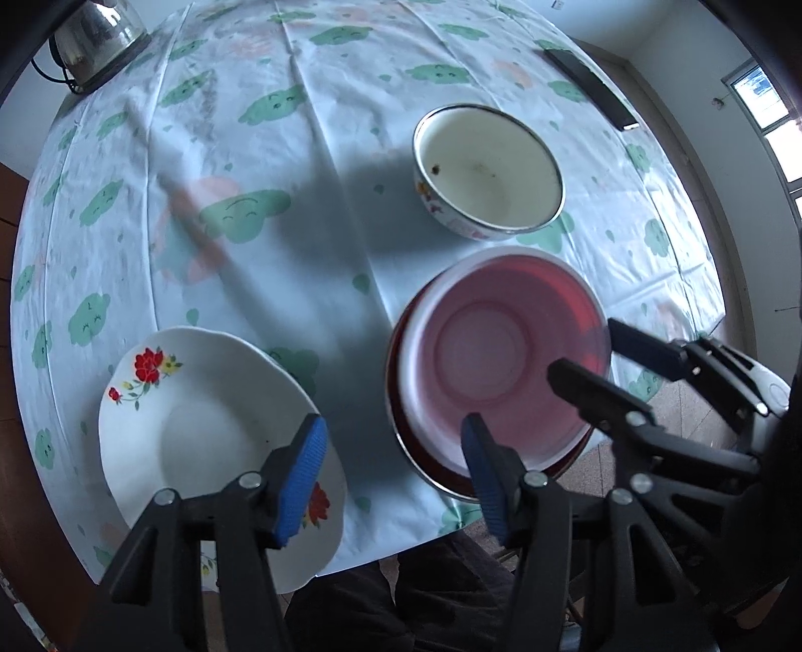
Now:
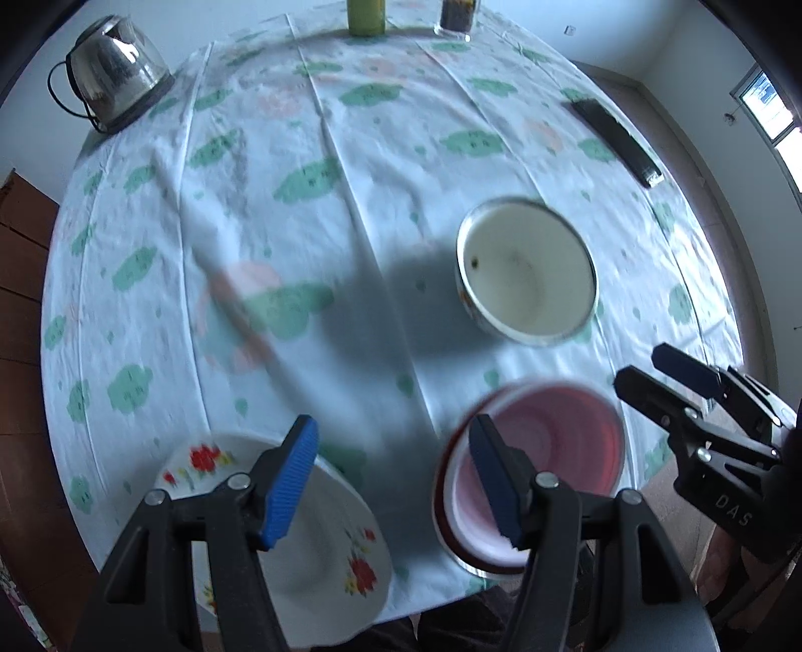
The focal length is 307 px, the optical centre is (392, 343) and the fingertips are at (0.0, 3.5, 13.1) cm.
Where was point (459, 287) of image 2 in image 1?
[416, 181]
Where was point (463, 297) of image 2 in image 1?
[421, 189]
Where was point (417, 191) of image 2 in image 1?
[379, 110]
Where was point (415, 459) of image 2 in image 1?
[372, 362]
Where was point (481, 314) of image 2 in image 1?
[438, 202]
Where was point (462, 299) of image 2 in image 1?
[420, 192]
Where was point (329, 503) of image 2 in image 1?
[274, 407]
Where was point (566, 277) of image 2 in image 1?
[530, 182]
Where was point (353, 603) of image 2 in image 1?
[306, 539]
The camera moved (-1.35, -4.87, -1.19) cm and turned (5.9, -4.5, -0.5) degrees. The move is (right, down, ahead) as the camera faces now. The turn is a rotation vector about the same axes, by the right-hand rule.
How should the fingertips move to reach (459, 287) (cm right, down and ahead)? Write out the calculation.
Match in image 1: (416, 181)
Lens distortion: too large to triangulate
Depth by eye ≈ 19.8 cm
Right of the camera = (x − centre x) × depth / focal length = (459 − 392) × 19.8 / 307 = 4.3 cm
Down from the camera = (y − centre y) × depth / focal length = (287 − 343) × 19.8 / 307 = -3.6 cm
From the fingertips = (right, down, depth) − fingertips = (4.3, -3.6, 19.8) − (0.0, 3.5, 13.1) = (4.3, -7.1, 6.7) cm
If I closed now, would that point be between the fingertips? no
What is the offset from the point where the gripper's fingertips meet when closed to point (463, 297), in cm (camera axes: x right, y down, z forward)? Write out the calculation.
Match in image 1: (421, 189)
Lens distortion: too large to triangulate
Depth by eye ≈ 19.8 cm
Right of the camera = (x − centre x) × depth / focal length = (463 − 392) × 19.8 / 307 = 4.6 cm
Down from the camera = (y − centre y) × depth / focal length = (297 − 343) × 19.8 / 307 = -3.0 cm
From the fingertips = (right, down, depth) − fingertips = (4.6, -3.0, 19.8) − (0.0, 3.5, 13.1) = (4.6, -6.5, 6.7) cm
If I closed now, would that point be between the fingertips? no
